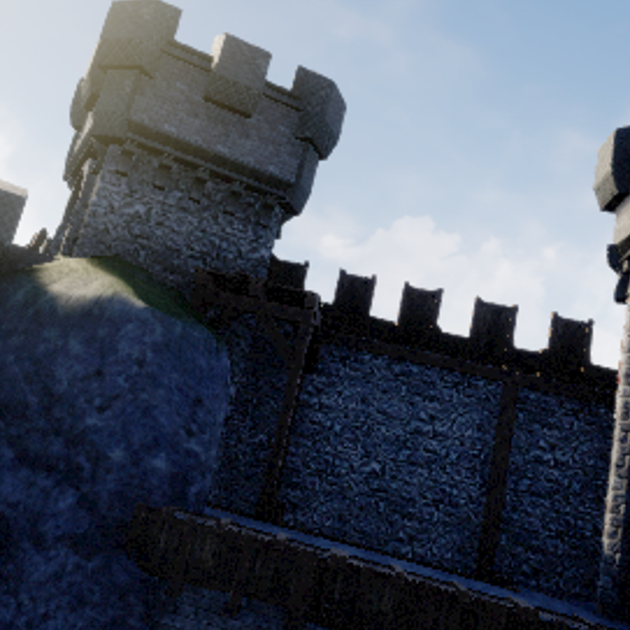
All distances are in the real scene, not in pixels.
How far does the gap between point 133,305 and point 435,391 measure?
8932mm

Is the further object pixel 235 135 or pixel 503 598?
pixel 235 135

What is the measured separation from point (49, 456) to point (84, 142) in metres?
10.0

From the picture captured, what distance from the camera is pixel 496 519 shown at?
1946cm

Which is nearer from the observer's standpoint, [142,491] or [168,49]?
[142,491]

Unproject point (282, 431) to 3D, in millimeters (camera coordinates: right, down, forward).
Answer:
(-790, 2483, 16649)

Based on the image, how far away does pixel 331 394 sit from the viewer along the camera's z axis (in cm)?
2029

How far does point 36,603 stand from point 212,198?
10.7 meters

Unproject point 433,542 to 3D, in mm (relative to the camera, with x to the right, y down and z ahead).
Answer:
(2824, 5545, 19471)

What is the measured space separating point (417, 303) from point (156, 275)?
768 centimetres

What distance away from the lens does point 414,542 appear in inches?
767

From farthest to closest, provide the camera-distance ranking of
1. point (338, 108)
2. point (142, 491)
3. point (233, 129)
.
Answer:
point (338, 108) > point (233, 129) > point (142, 491)

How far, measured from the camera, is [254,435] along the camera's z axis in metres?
20.1

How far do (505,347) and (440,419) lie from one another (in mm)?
3030

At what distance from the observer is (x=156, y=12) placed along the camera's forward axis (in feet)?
58.3

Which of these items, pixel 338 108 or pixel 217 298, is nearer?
pixel 217 298

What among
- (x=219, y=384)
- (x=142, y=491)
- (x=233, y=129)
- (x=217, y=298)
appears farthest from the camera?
(x=233, y=129)

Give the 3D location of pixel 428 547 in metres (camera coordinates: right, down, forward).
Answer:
(2.71, 5.66, 19.46)

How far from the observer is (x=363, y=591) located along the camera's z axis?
41.2 ft

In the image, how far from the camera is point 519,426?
787 inches

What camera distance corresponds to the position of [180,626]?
41.3 ft

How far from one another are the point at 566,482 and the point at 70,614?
41.5 feet

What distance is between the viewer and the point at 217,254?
19118mm
